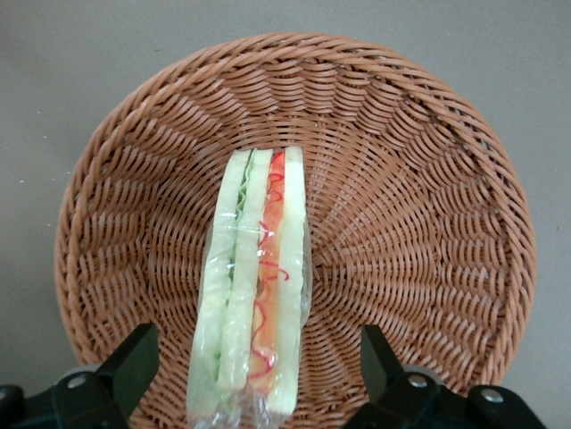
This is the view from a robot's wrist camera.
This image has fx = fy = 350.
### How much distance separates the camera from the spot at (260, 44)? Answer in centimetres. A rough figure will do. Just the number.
19

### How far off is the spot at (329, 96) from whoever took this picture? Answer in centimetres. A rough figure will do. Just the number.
22

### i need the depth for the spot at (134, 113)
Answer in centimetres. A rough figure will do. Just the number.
19

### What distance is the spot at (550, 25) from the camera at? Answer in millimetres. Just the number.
236

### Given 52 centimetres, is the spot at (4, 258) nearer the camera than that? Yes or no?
Yes

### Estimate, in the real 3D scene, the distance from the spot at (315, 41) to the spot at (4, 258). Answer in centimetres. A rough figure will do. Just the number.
28

